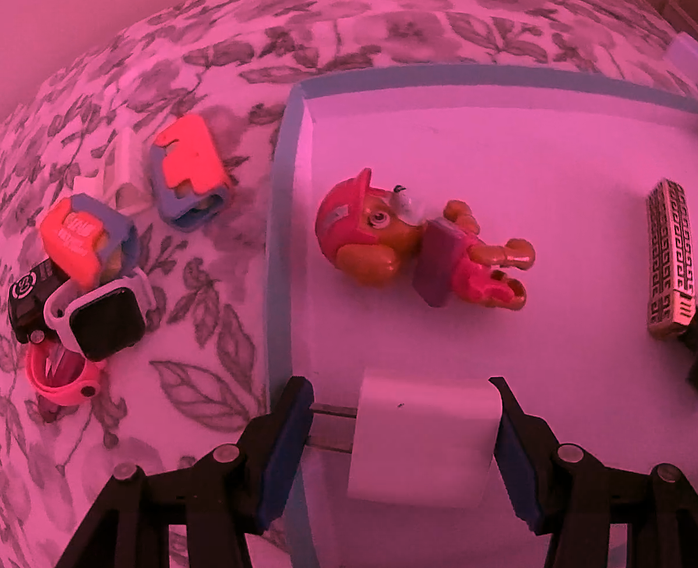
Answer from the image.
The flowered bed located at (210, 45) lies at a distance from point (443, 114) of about 212 millimeters.
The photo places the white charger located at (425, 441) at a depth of 90 millimeters.
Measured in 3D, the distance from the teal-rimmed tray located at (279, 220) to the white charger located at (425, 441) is 97 millimeters.
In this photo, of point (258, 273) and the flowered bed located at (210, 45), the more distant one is the flowered bed located at (210, 45).
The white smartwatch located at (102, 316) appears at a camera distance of 136 millimeters.
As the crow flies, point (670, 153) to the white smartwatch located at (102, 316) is 333 millimeters.
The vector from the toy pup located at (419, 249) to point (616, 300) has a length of 97 millimeters.
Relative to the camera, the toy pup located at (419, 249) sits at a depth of 123 millimeters.
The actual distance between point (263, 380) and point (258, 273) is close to 48 millimeters.
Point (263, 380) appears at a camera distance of 145 millimeters.
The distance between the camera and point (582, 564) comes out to 36 millimeters.
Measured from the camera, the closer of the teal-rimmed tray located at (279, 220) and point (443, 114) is the teal-rimmed tray located at (279, 220).
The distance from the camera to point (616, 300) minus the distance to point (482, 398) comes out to 37 millimeters.
